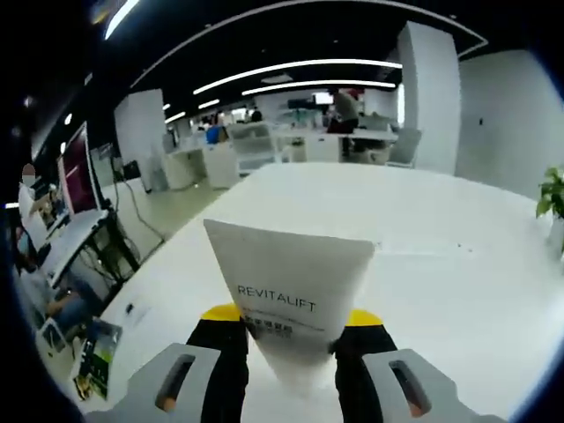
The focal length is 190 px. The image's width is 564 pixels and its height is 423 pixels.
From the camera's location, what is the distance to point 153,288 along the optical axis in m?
0.267

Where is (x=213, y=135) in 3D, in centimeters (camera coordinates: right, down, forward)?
(-118.5, -126.2, 235.4)

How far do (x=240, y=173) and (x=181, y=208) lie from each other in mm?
1215

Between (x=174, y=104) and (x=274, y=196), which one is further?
(x=174, y=104)

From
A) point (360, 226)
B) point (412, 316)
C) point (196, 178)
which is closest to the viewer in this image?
point (412, 316)

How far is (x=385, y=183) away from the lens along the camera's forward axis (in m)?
0.587

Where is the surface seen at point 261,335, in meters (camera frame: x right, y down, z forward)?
(-0.016, 0.057, 0.079)

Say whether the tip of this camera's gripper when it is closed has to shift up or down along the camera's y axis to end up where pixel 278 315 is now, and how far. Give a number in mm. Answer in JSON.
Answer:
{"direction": "up", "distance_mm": 18}

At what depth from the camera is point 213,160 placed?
2.396 metres

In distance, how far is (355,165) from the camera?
0.796m

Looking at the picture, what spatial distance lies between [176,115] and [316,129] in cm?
349.3

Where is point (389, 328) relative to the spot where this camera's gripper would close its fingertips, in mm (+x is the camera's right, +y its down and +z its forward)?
(113, 84, 62)

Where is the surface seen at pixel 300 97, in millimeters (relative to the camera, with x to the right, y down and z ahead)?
(151, -3220, 4089)

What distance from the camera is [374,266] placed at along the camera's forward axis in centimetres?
28.8

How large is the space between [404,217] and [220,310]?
450 millimetres

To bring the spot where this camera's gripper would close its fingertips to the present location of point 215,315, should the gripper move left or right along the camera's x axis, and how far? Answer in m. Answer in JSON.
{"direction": "left", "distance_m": 0.051}

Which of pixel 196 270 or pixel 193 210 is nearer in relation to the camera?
pixel 196 270

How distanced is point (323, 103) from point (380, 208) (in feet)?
14.945

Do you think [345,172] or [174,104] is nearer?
[345,172]

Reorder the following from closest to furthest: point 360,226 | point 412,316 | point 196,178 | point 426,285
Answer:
1. point 412,316
2. point 426,285
3. point 360,226
4. point 196,178

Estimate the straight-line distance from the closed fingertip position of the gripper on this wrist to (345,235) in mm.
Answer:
257

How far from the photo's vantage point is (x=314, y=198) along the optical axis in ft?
1.721

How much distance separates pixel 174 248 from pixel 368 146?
2573 millimetres

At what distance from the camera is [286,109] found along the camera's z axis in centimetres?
429.1

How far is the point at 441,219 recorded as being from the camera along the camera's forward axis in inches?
14.82

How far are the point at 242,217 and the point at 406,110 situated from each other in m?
2.813

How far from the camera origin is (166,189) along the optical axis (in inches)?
118.87
